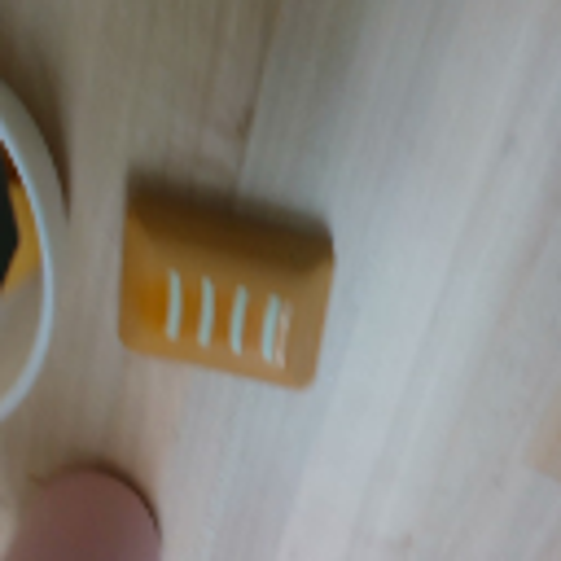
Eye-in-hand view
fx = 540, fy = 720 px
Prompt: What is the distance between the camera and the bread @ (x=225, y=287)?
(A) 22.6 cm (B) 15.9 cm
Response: A

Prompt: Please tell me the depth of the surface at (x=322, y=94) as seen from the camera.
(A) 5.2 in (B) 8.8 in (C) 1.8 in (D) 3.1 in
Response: B

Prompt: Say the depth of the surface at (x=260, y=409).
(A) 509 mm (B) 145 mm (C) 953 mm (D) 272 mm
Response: D

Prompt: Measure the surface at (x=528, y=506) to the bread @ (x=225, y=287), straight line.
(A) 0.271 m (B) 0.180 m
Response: B

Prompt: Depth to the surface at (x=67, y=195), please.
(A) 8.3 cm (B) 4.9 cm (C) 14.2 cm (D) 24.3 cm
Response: D

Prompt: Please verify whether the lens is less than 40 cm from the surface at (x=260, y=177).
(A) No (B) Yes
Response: B

